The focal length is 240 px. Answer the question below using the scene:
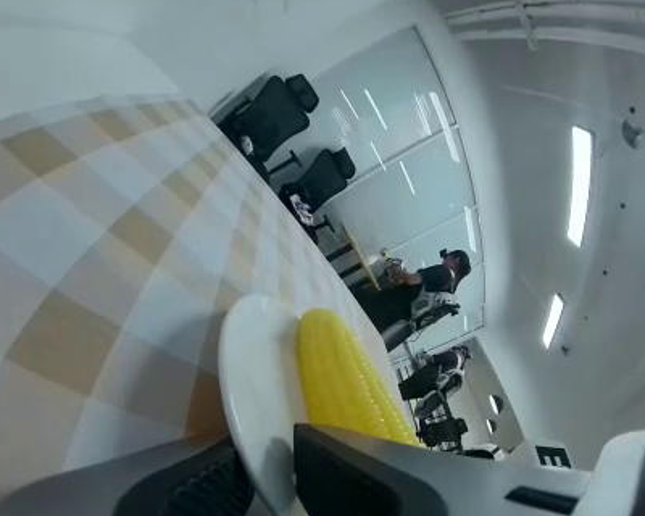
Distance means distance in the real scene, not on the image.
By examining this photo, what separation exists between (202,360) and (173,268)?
5.4cm

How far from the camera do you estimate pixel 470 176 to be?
9.531ft

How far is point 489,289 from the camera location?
4.155 metres

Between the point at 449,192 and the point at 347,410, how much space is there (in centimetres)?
336.9

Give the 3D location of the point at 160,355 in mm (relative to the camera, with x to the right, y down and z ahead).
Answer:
(-67, 39, 82)

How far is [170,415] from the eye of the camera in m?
0.070

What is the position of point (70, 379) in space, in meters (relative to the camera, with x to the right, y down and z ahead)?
(-0.078, 0.035, 0.044)

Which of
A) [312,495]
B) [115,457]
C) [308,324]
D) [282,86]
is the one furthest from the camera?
[282,86]

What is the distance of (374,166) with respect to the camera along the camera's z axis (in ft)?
8.738

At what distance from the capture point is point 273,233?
0.305 metres

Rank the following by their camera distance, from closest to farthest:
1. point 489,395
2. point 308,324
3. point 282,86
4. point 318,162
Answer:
point 308,324 < point 282,86 < point 318,162 < point 489,395

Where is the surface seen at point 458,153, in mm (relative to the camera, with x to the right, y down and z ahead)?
(1579, -1225, 2731)

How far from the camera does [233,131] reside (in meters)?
1.769

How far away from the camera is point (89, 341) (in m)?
0.058

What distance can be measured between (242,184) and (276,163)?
7.540ft

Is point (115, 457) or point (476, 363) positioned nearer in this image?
point (115, 457)

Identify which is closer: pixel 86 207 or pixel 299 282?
pixel 86 207

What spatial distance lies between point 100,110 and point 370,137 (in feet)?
8.844

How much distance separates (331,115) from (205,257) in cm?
255.4

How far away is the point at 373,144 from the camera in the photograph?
8.318 ft

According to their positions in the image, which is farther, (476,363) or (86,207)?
(476,363)

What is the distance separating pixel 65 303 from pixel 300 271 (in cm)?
27.3

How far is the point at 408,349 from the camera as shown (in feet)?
9.738
